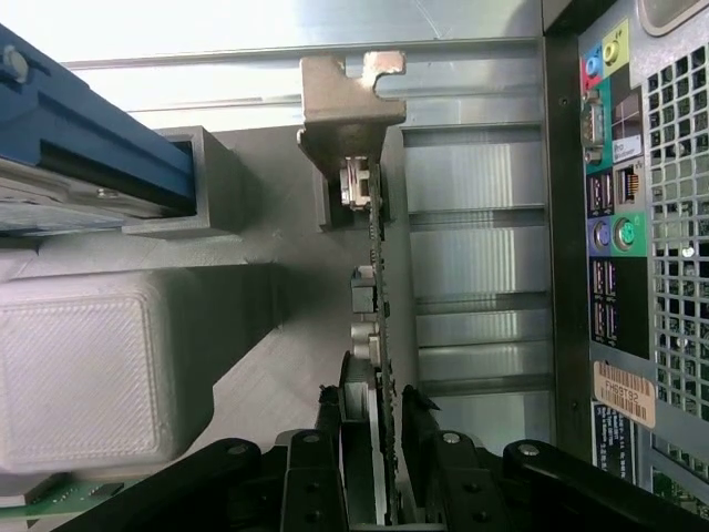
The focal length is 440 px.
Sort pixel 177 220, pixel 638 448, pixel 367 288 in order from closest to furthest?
pixel 367 288 < pixel 177 220 < pixel 638 448

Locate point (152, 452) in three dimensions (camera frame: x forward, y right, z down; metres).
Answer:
(0.061, -0.028, 0.025)

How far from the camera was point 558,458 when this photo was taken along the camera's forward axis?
0.096 meters

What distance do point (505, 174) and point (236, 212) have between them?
0.412ft

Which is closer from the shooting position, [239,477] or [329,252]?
[239,477]

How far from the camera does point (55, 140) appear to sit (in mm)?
87

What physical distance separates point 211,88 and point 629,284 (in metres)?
0.199

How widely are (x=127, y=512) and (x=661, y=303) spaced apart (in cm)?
16.4

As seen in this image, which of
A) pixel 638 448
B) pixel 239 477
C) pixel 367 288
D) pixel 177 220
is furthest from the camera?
pixel 638 448

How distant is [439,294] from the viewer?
0.209 meters

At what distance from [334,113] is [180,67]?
0.534ft

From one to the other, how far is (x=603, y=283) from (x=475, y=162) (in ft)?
0.254

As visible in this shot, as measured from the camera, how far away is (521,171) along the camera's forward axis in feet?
0.676

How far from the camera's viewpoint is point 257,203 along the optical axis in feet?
0.649

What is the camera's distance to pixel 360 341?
13.8cm

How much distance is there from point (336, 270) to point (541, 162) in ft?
0.356

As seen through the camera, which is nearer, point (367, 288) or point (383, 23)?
point (367, 288)

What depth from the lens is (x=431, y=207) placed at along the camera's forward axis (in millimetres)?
207

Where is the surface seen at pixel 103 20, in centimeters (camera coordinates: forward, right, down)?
(20.3, -11.8, -11.8)

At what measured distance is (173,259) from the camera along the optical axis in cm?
19.8

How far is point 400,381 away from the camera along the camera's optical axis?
0.666 feet

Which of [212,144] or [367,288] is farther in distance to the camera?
[212,144]

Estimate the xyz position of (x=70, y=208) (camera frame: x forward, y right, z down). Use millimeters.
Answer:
(125, -82, -18)
